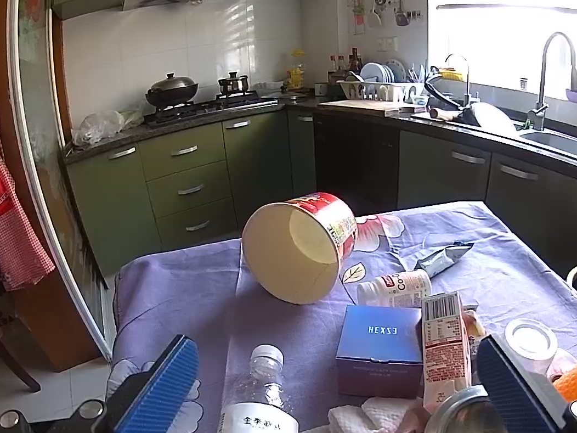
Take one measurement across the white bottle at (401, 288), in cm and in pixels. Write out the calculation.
Real size ≈ 8.8 cm
Edge pixels: (357, 288), (430, 288)
Size in the image = 430 − 357 = 73 px
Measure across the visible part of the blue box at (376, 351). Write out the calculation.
Real size ≈ 7.4 cm
Edge pixels: (337, 350), (421, 353)
Size in the image = √((421 − 337)² + (353 − 350)²) = 84 px
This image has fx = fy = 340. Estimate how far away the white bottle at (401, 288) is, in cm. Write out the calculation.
Depth = focal length × real size / size in the image = 340 × 8.8 / 73 = 41.0 cm
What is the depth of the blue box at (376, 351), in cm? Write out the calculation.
Depth = focal length × real size / size in the image = 340 × 7.4 / 84 = 30.0 cm
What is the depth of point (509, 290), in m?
0.432
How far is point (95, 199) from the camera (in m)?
1.378
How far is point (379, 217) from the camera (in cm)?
57.9
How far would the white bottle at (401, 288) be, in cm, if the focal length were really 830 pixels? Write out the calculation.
Depth = focal length × real size / size in the image = 830 × 8.8 / 73 = 100.1 cm
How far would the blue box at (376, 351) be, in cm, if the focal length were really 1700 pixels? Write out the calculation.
Depth = focal length × real size / size in the image = 1700 × 7.4 / 84 = 149.8 cm
